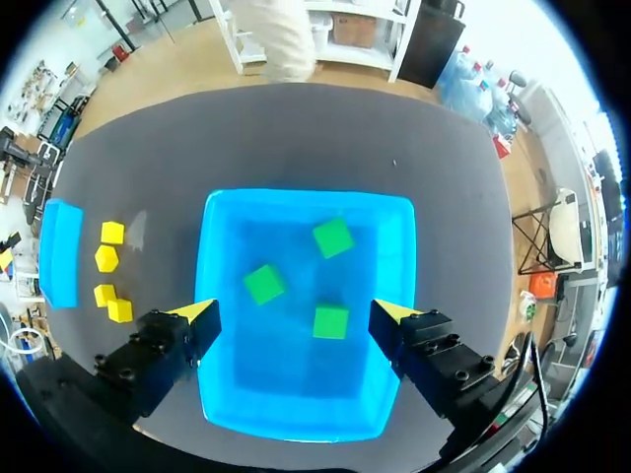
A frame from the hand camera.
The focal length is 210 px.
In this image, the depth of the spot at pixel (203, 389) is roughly 13.3 cm.
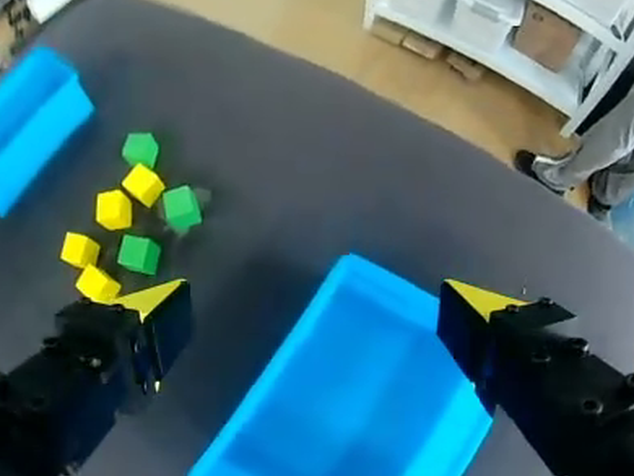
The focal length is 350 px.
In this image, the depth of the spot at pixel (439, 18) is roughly 119.3 cm.
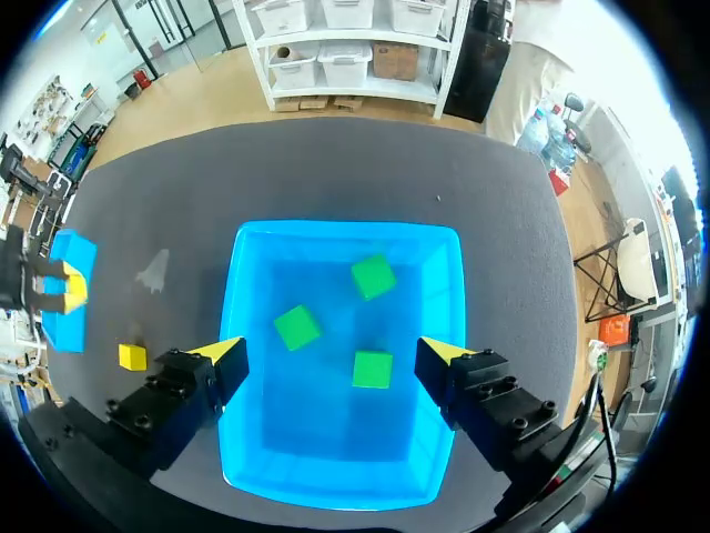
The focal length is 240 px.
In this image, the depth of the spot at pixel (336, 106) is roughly 125.9 cm.
